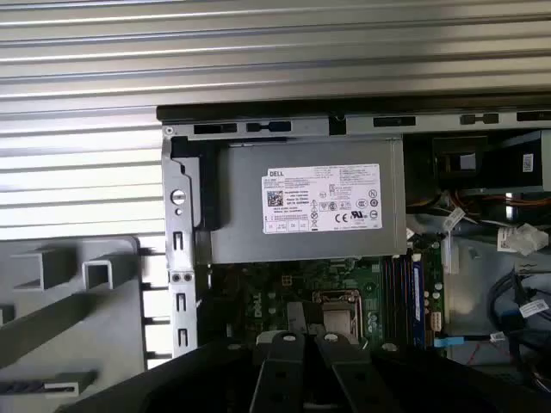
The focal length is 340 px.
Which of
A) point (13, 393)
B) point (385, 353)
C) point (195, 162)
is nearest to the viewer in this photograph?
point (385, 353)

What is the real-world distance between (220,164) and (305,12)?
247 mm

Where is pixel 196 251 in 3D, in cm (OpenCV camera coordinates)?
(-5.0, 2.6, 21.4)

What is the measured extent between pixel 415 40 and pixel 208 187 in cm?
30.2

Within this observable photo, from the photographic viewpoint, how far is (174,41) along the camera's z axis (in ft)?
1.217

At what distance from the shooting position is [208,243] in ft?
0.728

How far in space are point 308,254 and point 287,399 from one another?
5.82 inches

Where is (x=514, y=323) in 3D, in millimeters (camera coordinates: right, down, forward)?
(265, 127, 374)

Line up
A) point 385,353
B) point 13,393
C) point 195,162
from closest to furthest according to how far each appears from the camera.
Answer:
point 385,353, point 195,162, point 13,393

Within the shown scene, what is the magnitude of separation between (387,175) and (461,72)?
0.236 metres

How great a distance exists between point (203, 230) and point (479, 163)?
0.615ft

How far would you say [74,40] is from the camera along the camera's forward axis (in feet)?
1.223

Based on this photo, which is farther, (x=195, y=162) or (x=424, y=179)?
(x=424, y=179)

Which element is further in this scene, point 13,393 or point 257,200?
point 13,393

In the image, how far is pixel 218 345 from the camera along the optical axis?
110mm

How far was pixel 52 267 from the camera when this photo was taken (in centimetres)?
35.1

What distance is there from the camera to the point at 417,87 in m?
0.371

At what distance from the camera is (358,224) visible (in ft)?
0.733

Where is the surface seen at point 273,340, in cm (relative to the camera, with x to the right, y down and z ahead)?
(-0.1, 4.4, 11.5)

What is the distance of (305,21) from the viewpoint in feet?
1.210

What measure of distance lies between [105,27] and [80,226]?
0.223 meters

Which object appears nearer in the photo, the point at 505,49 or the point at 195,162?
the point at 195,162

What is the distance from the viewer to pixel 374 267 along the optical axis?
0.368 metres
